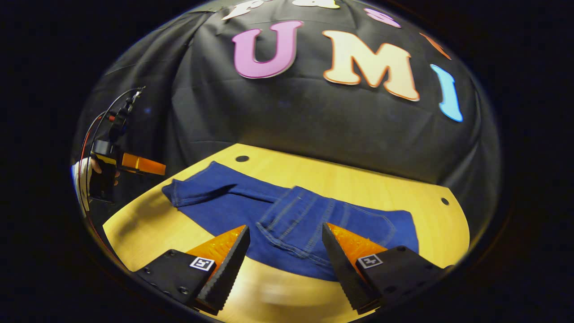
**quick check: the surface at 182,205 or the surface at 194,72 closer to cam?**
surface at 182,205

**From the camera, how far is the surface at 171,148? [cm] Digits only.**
65.1

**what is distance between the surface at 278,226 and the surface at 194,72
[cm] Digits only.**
87.1

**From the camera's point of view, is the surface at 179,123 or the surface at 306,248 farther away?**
surface at 179,123

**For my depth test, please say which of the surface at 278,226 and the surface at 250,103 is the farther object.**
surface at 250,103

